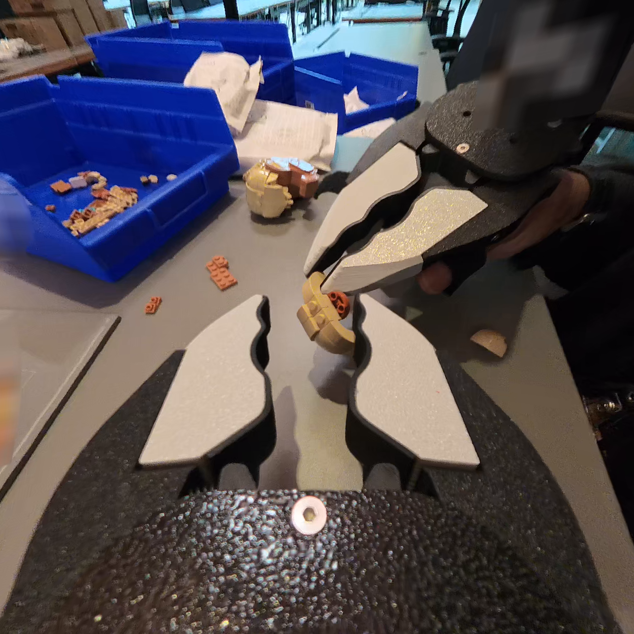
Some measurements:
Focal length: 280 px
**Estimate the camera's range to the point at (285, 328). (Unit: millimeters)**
Approx. 222 mm.

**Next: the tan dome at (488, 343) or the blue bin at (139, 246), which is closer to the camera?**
The tan dome.

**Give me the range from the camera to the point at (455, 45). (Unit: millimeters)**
Approx. 1709 mm.

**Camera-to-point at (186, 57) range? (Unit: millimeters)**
Approx. 441 mm.

